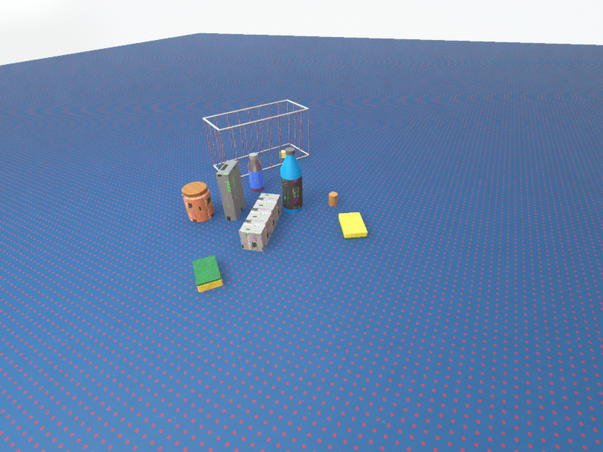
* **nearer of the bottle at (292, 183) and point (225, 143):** bottle at (292, 183)
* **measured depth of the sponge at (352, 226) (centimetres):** 93.5
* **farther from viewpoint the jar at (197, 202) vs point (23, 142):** point (23, 142)
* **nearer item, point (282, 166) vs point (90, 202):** point (282, 166)
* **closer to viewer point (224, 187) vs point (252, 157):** point (224, 187)
